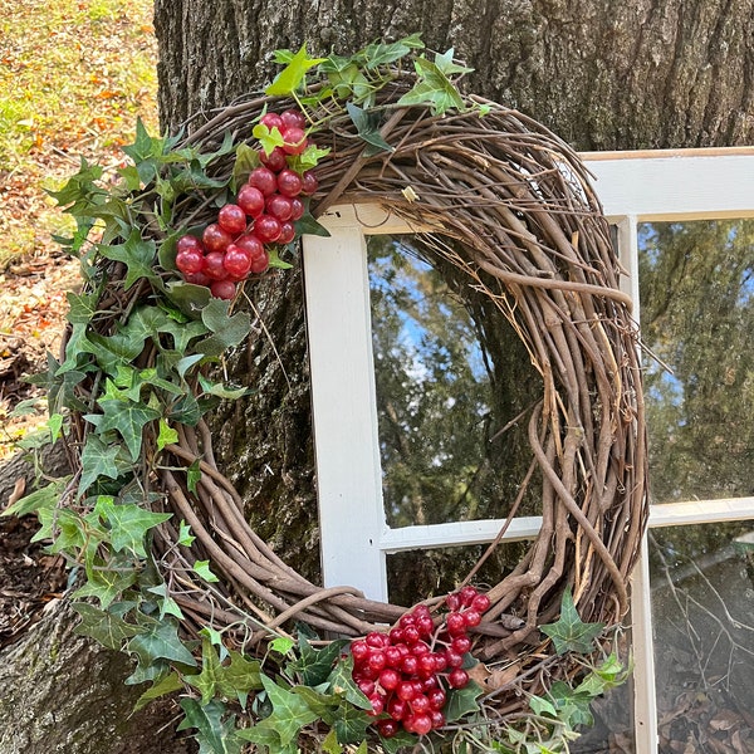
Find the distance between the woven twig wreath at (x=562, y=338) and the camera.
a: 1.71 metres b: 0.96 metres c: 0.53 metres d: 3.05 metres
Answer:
b
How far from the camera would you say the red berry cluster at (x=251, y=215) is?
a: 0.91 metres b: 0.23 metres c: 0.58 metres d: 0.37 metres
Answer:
a
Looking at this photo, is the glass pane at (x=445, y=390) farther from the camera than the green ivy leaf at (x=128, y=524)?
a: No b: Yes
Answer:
b
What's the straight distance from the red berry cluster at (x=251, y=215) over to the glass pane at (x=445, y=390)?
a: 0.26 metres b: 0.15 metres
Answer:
a
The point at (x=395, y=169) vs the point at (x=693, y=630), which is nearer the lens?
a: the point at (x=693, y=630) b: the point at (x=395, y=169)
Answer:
b
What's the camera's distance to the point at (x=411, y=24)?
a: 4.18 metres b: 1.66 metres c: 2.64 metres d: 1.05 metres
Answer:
d
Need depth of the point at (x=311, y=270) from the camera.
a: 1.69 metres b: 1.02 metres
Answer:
b
